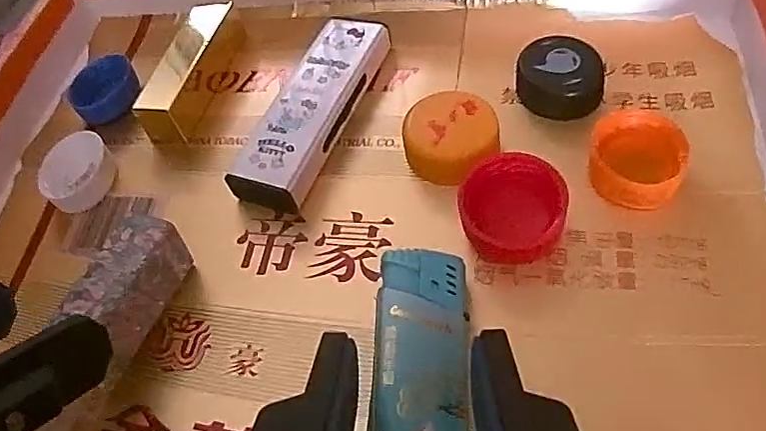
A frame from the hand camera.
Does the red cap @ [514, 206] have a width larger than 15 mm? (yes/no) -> Yes.
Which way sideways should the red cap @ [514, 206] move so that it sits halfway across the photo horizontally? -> Left.
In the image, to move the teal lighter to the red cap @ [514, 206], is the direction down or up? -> Up.
